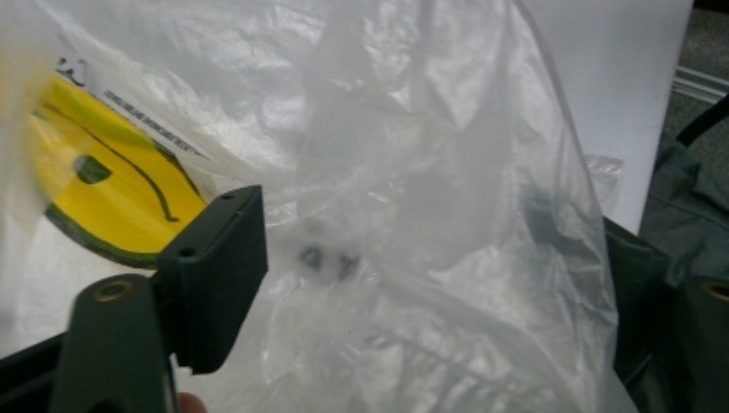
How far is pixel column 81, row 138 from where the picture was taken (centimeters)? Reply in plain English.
Along the camera's viewing axis, pixel column 81, row 138 is 16.7 cm out.
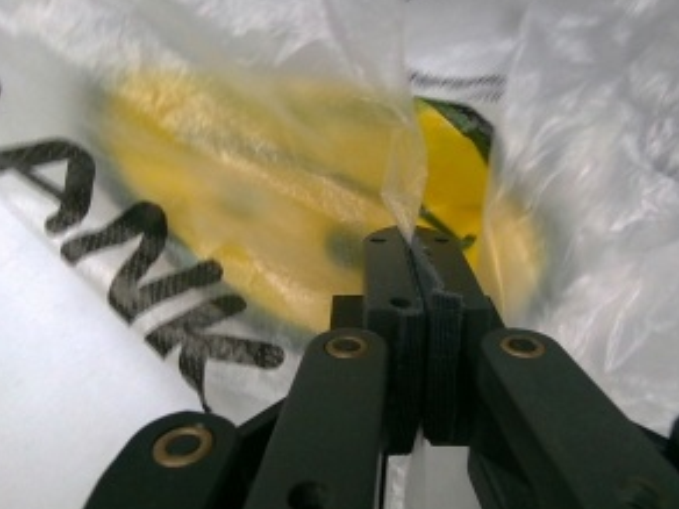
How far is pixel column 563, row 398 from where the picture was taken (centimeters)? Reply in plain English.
Along the camera's viewing axis, pixel column 563, row 398 is 6.1 cm out.
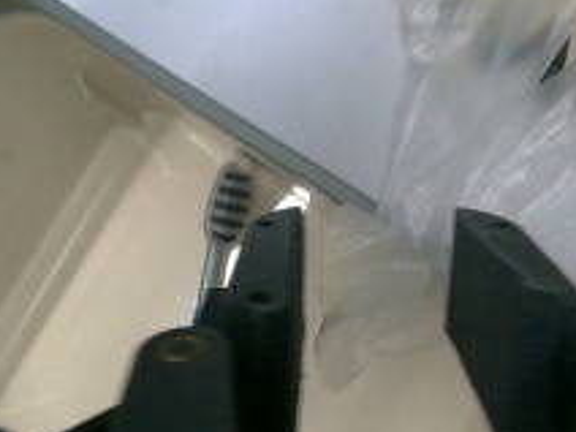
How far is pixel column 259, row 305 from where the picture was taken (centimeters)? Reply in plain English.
Along the camera's viewing axis, pixel column 259, row 305 is 7.9 cm out.
